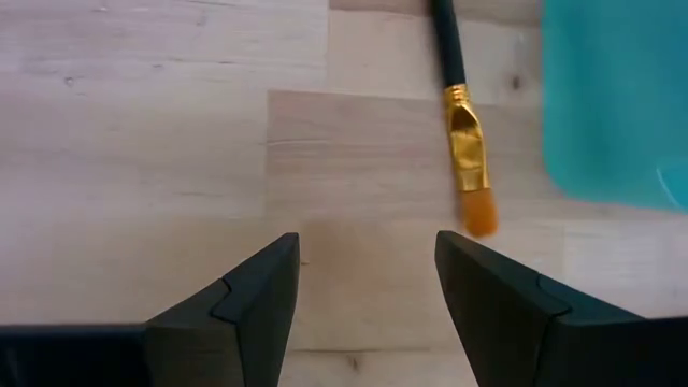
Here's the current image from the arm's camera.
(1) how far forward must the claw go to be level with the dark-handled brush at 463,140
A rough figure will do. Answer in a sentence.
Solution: Along where the gripper points, the separation between its tips and the dark-handled brush at 463,140 is 1 inch.
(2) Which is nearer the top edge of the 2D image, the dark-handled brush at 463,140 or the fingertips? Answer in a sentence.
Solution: The dark-handled brush at 463,140 is nearer the top of the 2D image than the fingertips.
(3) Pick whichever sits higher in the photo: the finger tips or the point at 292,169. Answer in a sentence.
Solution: In the photo, the point at 292,169 appears higher than the finger tips.
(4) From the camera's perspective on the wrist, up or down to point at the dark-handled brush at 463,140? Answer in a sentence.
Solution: Per the wrist feed, pointing the jaws at the dark-handled brush at 463,140 needs a move up.
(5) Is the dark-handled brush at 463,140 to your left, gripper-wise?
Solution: No
